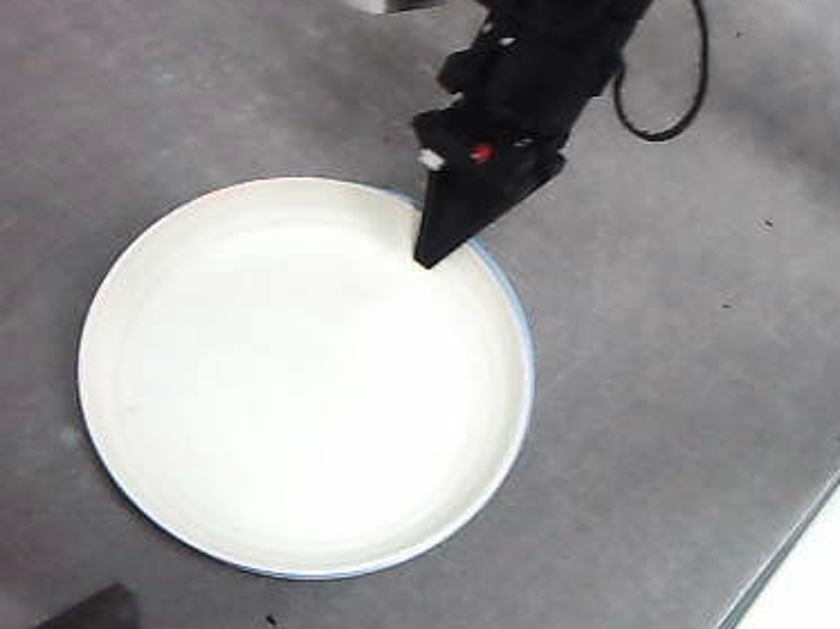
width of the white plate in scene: 23 centimetres
